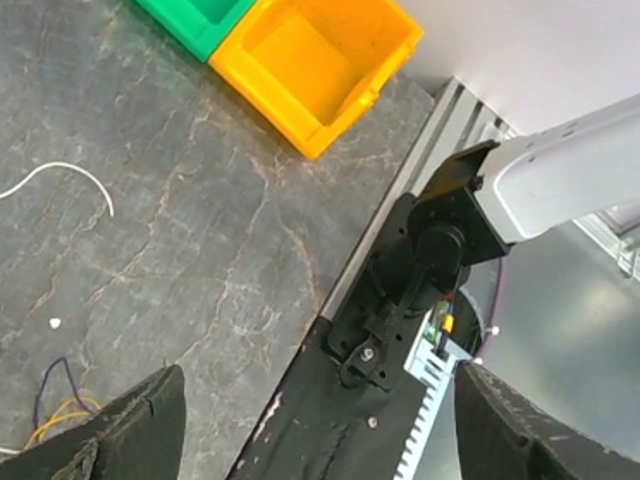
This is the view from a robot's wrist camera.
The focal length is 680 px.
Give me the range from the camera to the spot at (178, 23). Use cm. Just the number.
56.5
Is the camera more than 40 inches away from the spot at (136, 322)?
No.
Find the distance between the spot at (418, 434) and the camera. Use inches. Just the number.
21.0
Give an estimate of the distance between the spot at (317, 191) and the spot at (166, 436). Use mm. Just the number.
483
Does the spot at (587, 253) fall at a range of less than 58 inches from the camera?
Yes.
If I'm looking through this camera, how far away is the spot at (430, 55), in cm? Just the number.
78.5
